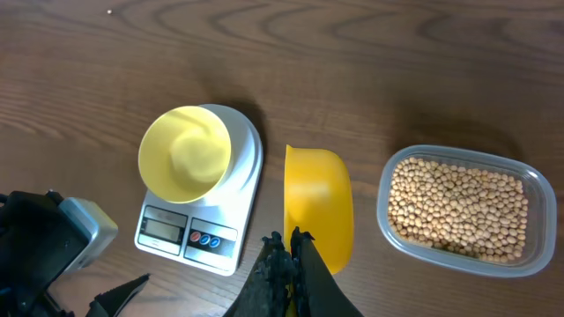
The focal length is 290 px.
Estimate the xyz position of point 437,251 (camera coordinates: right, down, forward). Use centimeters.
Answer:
(16.1, 9.6, 28.9)

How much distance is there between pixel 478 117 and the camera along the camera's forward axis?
376 millimetres

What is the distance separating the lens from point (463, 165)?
31.0 centimetres

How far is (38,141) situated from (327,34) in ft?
1.69

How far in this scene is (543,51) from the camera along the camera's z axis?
0.38m

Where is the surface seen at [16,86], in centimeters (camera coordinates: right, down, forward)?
(-48.5, -13.0, 52.3)

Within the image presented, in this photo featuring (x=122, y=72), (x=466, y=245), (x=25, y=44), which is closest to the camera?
(x=466, y=245)

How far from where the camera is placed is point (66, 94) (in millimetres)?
499

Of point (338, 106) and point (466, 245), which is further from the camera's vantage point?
point (338, 106)

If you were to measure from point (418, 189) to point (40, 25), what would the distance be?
72.2 cm

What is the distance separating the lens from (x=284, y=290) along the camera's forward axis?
2.62 inches

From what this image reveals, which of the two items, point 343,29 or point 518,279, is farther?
point 343,29

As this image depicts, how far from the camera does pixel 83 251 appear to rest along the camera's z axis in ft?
0.67

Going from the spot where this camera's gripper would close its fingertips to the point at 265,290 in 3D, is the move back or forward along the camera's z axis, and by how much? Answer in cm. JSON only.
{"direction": "back", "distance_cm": 2.9}

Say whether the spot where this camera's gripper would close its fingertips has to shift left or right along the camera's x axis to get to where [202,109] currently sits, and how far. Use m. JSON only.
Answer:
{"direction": "left", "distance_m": 0.093}

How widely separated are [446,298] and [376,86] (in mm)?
283

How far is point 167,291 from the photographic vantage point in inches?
15.35

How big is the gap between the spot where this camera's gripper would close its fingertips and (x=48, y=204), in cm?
19.9

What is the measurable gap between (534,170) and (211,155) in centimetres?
36.0

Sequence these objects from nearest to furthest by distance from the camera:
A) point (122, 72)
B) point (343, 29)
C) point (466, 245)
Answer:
point (466, 245) < point (343, 29) < point (122, 72)

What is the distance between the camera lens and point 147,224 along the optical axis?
397 millimetres

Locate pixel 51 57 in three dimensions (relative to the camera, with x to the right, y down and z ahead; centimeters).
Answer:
(-42.2, -18.5, 52.5)

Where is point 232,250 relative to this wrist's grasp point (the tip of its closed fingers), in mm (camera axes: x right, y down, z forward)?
(-61, 86, 275)

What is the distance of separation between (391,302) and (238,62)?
39.9cm

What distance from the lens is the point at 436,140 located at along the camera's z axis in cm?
37.8

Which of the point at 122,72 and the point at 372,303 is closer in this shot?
the point at 372,303

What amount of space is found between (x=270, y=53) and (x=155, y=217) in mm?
298
